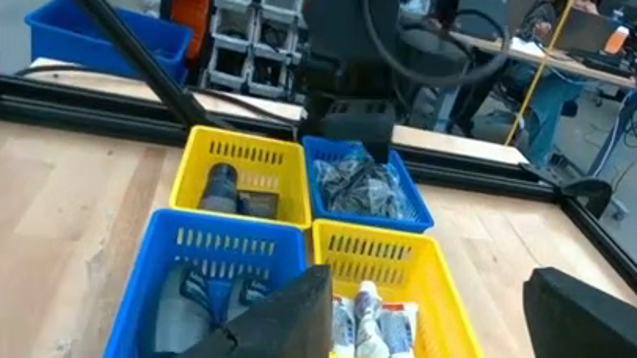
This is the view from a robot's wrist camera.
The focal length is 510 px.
Measured in 3D, the distance from the spot at (389, 352) to the spot at (473, 321) is 0.4 feet.
Measured in 3D, the distance from the spot at (77, 322) to the spot at (532, 7) is 7.6 feet.
Measured in 3D, the distance from the spot at (184, 22) to the spot at (570, 63) is 5.6 feet.
The depth of the spot at (77, 322) is 1.2 feet.
Seen from the camera, of the spot at (526, 25) and the spot at (473, 321) the further one is the spot at (526, 25).
In camera coordinates, the spot at (570, 63) has a depth of 7.0 feet.
The camera is separated from the spot at (184, 22) by 7.7 feet.
